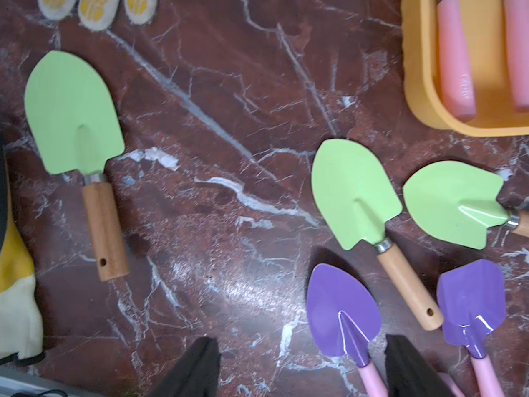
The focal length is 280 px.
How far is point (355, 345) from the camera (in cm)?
28.6
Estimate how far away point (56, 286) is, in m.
0.270
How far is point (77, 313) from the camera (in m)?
0.274
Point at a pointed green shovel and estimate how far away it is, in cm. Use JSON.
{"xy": [69, 108], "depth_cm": 25.0}
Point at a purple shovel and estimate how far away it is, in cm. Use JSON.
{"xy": [470, 286], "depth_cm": 27.6}
